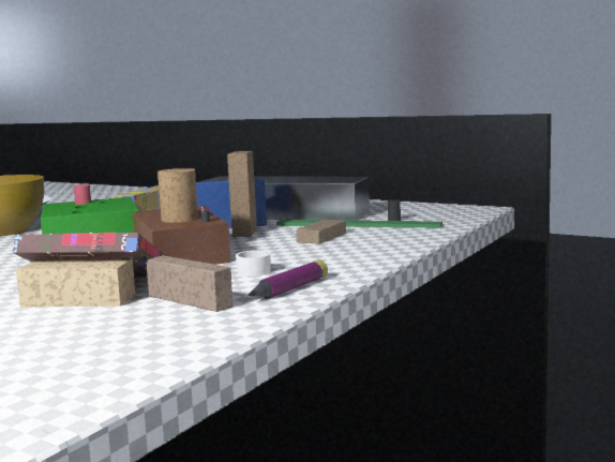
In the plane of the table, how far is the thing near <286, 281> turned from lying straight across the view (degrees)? 52
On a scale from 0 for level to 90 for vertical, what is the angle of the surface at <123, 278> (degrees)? 90
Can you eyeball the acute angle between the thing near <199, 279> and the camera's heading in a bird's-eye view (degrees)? 51
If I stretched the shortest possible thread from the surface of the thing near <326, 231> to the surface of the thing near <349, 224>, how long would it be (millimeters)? 30
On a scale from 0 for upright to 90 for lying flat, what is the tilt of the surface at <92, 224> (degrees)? 0
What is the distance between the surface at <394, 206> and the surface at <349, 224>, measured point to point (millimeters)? 62
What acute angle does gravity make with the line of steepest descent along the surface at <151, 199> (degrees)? 0
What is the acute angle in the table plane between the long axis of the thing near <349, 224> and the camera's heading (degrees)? 74
